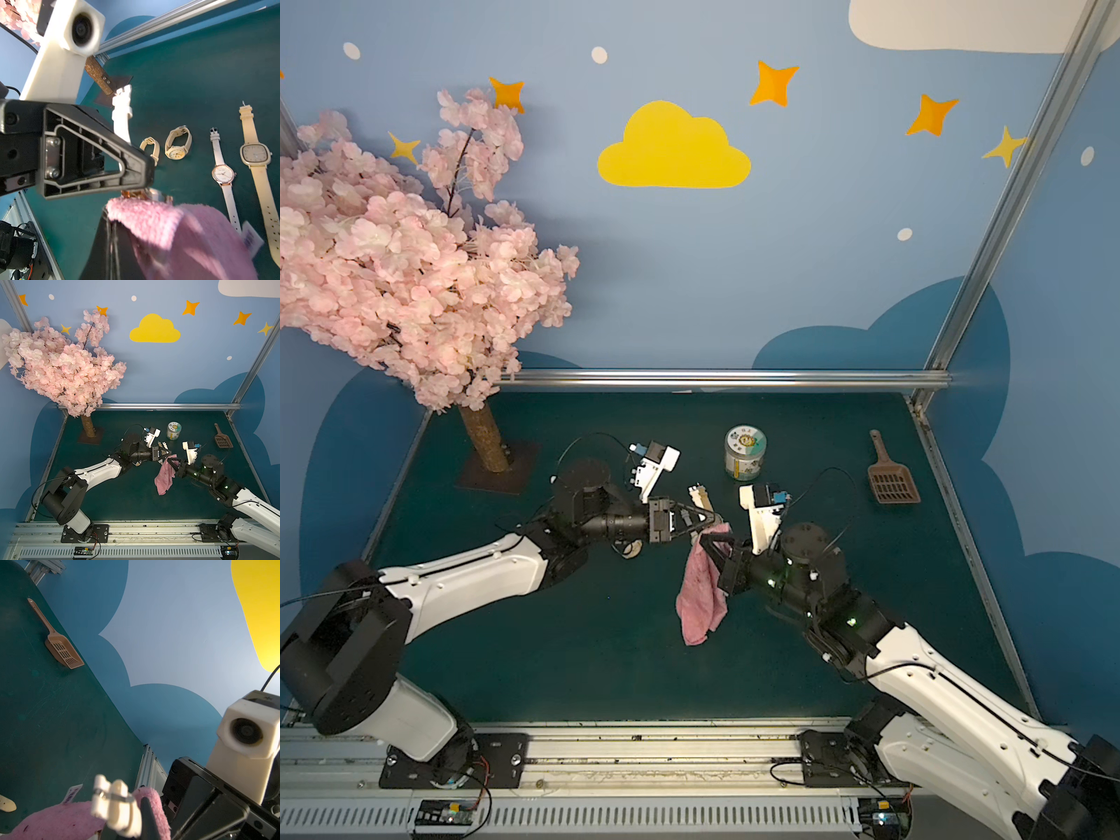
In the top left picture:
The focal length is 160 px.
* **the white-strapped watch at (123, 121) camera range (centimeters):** 9.9
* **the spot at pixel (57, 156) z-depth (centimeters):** 11.1
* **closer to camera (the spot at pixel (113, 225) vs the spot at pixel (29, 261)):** spot at pixel (113, 225)
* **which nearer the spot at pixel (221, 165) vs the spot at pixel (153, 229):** spot at pixel (153, 229)
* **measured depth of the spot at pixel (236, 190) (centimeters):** 28.2
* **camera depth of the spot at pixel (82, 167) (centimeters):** 12.1
